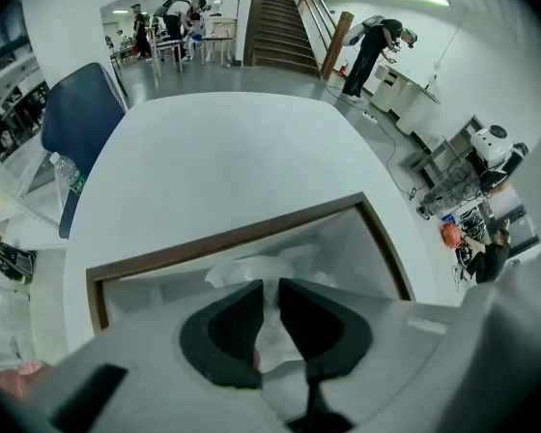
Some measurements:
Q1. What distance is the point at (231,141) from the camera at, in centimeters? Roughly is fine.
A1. Looks like 22 centimeters.

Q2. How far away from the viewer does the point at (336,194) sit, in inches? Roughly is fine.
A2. 8 inches, roughly.

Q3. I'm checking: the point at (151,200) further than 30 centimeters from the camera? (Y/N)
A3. N

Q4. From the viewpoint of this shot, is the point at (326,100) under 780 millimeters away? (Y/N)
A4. N

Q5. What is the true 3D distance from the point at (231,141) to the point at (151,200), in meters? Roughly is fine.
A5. About 0.15 meters.

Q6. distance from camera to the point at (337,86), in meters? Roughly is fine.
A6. 1.85 meters or so.

